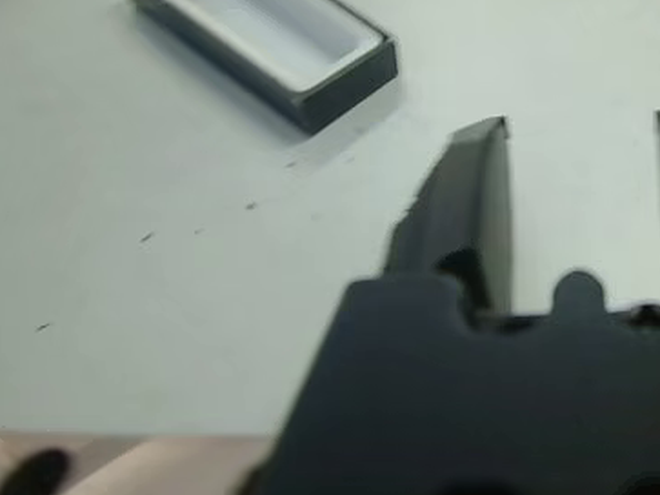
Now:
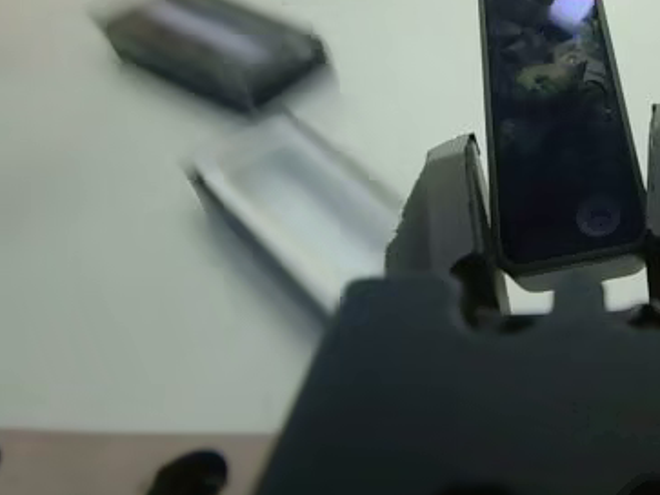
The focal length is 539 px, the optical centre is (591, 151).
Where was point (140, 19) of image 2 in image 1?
out of view
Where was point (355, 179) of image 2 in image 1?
out of view
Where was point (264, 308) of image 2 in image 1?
[215, 103]
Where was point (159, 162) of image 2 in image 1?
out of view
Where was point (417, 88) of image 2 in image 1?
out of view
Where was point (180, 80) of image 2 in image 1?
out of view
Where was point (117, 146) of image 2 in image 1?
out of view
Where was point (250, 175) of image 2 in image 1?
out of view
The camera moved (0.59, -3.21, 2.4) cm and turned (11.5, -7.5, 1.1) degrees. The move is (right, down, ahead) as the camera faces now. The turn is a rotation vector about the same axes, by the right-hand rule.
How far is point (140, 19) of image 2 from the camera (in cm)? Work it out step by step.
Match in image 1: out of view, so can't triangulate
Depth: about 29.2 cm
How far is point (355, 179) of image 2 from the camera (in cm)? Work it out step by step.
Match in image 1: out of view, so can't triangulate
Depth: about 23.2 cm
